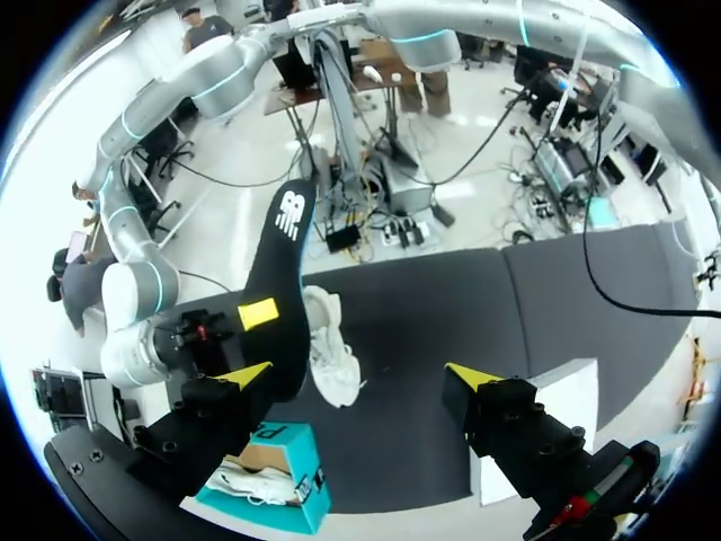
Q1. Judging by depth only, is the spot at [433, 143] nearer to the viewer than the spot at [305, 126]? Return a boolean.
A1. True

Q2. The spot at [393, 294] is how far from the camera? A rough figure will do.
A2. 0.6 metres

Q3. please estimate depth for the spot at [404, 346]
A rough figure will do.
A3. 0.5 metres

